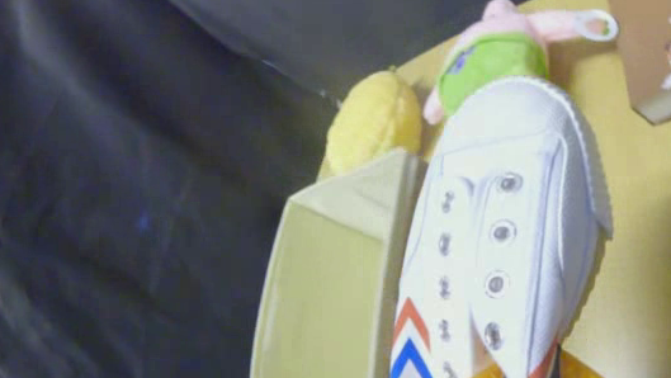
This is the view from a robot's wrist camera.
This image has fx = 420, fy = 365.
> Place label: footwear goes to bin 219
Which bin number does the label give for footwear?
Bin 219
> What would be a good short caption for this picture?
White sneaker beside soft toys
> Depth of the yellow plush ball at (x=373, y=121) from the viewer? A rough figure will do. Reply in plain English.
I'd say 57 centimetres.
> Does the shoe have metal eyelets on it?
Yes, it does
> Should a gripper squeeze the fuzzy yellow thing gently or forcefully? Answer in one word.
Gently
